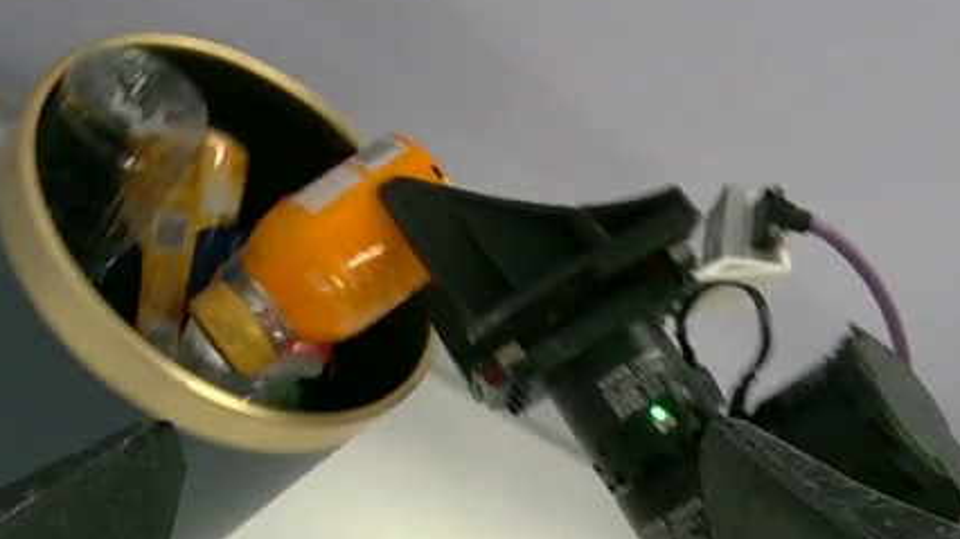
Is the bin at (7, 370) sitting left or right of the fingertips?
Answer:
left
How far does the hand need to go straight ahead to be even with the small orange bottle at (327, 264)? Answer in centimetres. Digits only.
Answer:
16.9
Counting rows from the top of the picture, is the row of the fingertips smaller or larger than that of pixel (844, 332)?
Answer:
larger
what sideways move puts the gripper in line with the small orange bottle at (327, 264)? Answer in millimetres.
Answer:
left: 53
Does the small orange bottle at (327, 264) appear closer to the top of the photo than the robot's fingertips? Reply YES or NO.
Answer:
YES
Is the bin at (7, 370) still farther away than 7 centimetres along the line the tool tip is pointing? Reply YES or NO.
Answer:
YES
